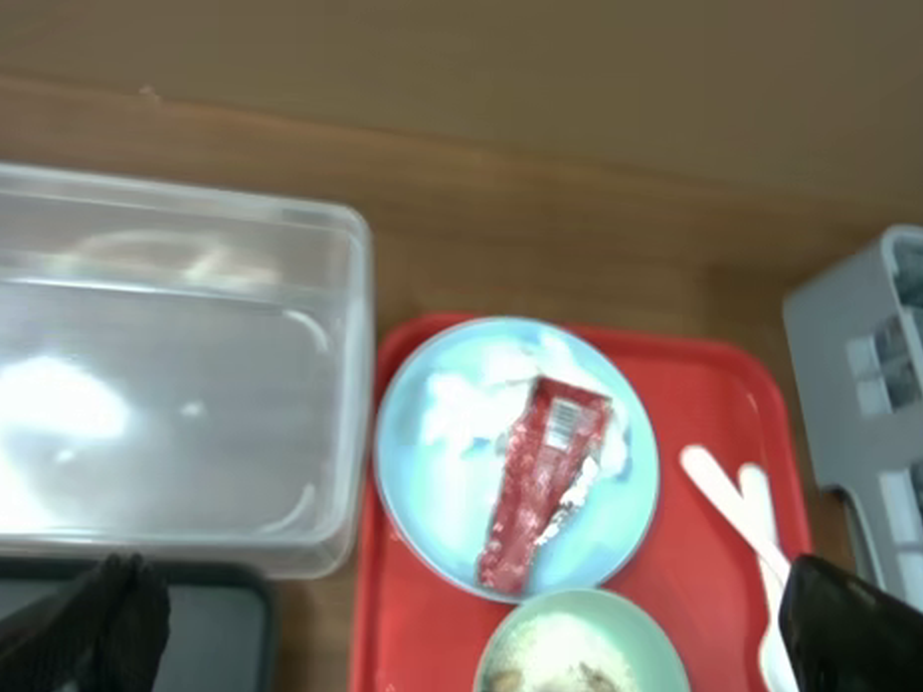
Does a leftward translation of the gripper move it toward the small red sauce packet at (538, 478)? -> no
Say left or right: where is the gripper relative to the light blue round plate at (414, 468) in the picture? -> right
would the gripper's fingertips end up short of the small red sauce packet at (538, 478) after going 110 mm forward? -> yes
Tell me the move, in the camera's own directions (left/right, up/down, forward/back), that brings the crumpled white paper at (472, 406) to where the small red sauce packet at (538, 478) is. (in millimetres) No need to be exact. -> 40 mm to the right, then 40 mm down, then 45 mm back
